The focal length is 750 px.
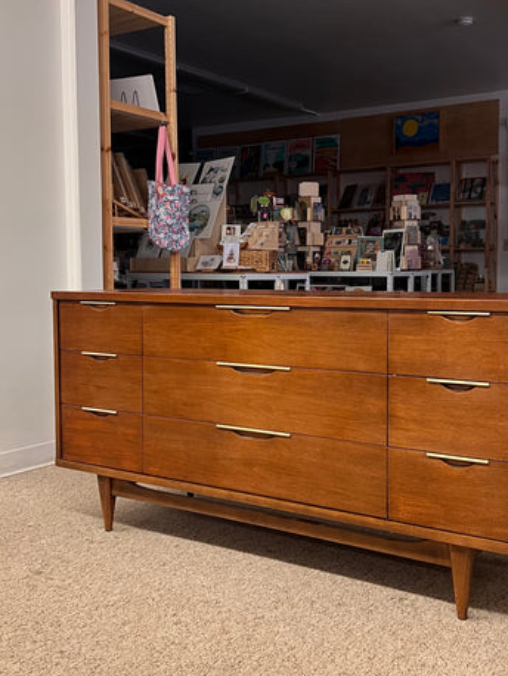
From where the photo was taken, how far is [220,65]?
787cm

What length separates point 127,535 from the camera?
2617mm

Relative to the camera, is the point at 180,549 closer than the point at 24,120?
Yes

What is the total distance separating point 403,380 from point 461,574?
0.51 m

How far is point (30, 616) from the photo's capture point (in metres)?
2.00

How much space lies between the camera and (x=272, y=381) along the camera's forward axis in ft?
7.10

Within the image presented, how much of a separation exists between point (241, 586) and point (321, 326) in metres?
0.77

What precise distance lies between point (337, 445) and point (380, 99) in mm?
8108

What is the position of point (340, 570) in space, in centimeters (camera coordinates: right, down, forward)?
(26, 70, 226)

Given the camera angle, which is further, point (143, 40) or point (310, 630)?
point (143, 40)

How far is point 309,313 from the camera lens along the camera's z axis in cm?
208

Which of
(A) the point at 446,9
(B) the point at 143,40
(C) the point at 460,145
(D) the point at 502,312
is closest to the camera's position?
(D) the point at 502,312

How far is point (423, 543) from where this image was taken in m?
1.96

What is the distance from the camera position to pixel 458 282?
29.7 feet

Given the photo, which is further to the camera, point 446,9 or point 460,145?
point 460,145

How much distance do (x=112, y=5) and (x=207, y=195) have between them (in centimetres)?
151

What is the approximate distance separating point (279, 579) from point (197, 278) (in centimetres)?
268

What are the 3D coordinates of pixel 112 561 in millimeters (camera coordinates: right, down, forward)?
(-433, 690, 2371)

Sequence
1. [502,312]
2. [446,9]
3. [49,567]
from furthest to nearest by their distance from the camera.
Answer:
[446,9]
[49,567]
[502,312]

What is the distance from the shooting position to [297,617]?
196 centimetres

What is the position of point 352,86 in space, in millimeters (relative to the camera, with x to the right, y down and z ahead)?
(1151, -2950, 8609)

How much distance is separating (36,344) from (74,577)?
4.78 feet

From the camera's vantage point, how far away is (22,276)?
3372 millimetres
